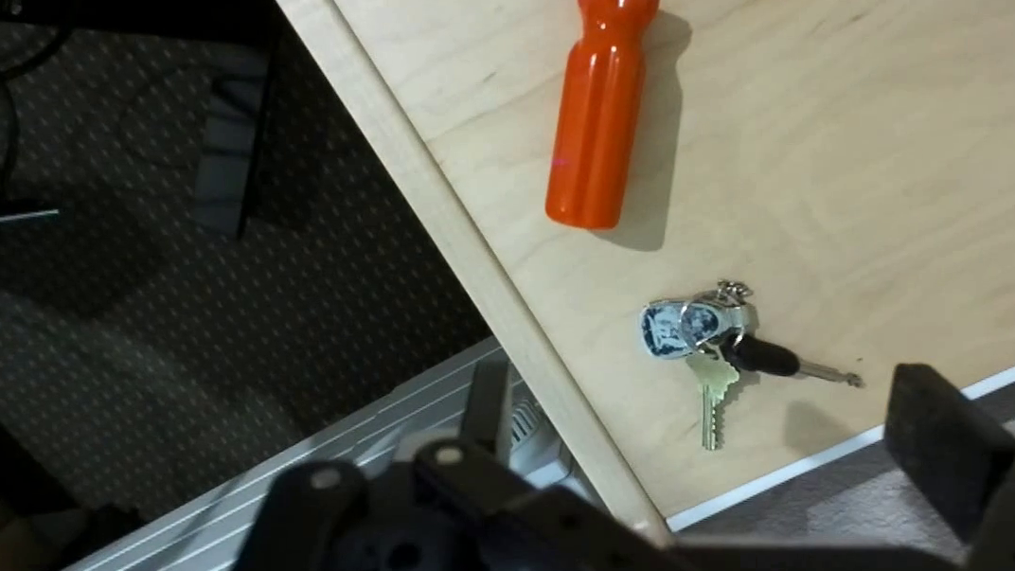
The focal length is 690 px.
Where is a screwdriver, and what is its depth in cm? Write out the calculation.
Pixel: (617, 3)
Edges: (564, 87), (640, 101)
Size in the image = sqrt((640 - 564)^2 + (101 - 87)^2) = 77 px
Physical size: about 2.8 cm
Distance = focal length * physical size / size in the image = 690 * 2.8 / 77 = 25.1 cm
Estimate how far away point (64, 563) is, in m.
1.162
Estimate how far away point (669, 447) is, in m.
0.319
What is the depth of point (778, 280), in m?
0.290
